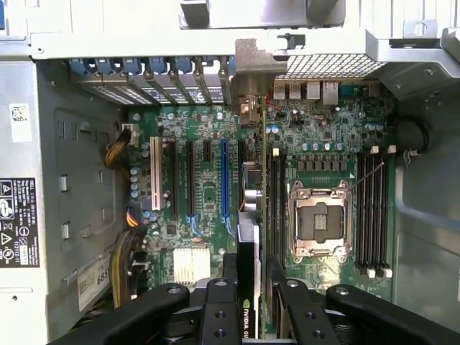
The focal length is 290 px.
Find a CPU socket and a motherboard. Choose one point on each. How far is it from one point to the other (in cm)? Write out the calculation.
CPU socket: pixel (320, 211), depth ≈ 34.2 cm
Motherboard: pixel (326, 152), depth ≈ 33.8 cm
Difference across the image ≈ 7.1 cm
Depth difference = 34.2 - 33.8 = 0.4 cm
Total distance = √(difference across the image² + depth difference²) = √(7.1² + 0.4²) = 7.1 cm
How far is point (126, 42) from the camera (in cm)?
18.6
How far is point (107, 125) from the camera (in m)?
0.302
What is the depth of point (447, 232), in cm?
26.4
